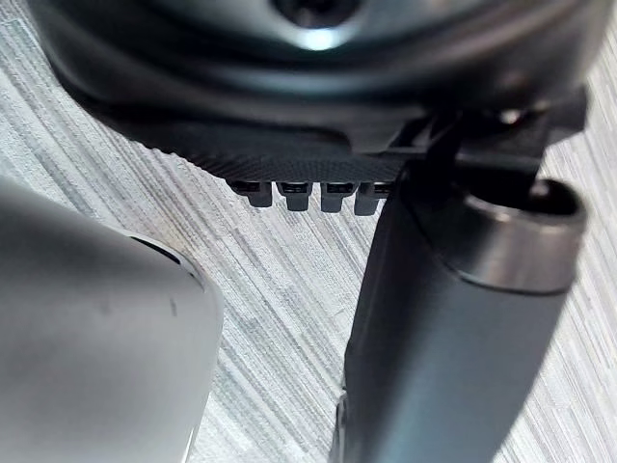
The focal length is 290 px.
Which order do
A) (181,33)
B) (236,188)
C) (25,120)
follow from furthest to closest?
(25,120) → (236,188) → (181,33)

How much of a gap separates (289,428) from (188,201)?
1.681ft

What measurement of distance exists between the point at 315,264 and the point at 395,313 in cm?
60.0

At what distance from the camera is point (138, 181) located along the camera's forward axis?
519mm

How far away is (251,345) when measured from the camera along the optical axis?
1.924ft

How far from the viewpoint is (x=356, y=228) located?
692 millimetres

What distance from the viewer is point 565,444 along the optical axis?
97.7cm

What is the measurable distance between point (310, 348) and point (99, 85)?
0.64 m

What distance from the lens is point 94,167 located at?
0.50 meters

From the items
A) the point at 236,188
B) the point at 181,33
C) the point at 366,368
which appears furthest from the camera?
the point at 236,188

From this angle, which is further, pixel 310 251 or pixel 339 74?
pixel 310 251

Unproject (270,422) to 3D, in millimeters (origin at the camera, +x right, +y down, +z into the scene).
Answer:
(-104, 363, 595)

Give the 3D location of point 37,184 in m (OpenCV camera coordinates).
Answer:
(-0.466, -0.103, 0.465)

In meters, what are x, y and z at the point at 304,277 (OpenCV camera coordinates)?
(-0.037, 0.066, 0.635)

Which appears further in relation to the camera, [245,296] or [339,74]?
[245,296]

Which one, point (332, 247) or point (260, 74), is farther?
point (332, 247)

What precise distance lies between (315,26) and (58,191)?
2.051ft

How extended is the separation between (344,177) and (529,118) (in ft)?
0.11

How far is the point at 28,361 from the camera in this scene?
0.14m

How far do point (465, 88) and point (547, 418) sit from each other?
1293 mm

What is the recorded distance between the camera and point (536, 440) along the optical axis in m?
0.91

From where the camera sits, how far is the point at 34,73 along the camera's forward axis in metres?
0.47

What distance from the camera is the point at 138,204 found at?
51.7 cm
